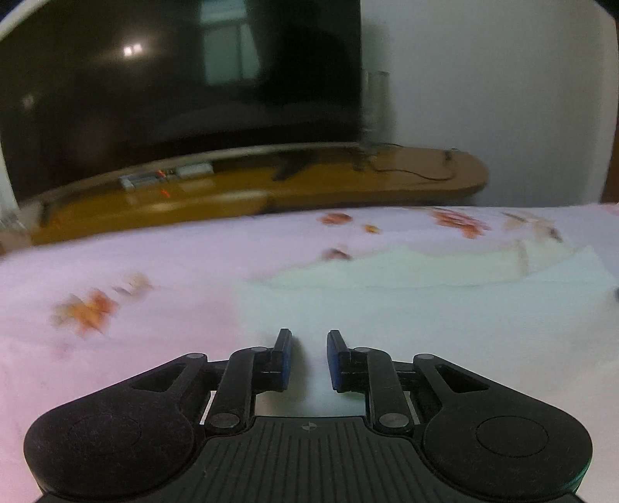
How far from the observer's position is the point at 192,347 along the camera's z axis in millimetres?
160

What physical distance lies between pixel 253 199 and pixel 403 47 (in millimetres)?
741

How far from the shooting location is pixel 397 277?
0.693 ft

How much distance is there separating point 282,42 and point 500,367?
0.708 metres

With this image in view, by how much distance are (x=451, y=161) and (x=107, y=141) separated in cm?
98.6

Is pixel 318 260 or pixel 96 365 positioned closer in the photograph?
pixel 96 365

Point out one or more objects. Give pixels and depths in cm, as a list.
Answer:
- set-top box (162, 177): 66.4 cm
- curved wooden TV bench (271, 185): 61.2 cm
- white wall (484, 77): 75.7 cm
- pink floral bedsheet (135, 348): 16.0 cm
- small pale cream garment (426, 309): 17.8 cm
- large dark TV (174, 77): 51.8 cm

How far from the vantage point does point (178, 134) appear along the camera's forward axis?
0.605 meters

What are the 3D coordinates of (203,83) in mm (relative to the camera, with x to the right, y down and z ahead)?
(-247, -430, 543)

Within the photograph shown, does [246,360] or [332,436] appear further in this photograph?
[246,360]

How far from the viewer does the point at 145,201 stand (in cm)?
62.4

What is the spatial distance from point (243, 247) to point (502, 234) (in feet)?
0.886

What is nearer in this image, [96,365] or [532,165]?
[96,365]

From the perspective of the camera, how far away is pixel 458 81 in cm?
77.7

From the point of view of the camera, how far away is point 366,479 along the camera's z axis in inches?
1.68

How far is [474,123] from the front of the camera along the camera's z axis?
86.9cm

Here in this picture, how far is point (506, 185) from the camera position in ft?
3.343

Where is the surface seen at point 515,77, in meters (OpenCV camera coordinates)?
(0.824, -0.763, 0.736)
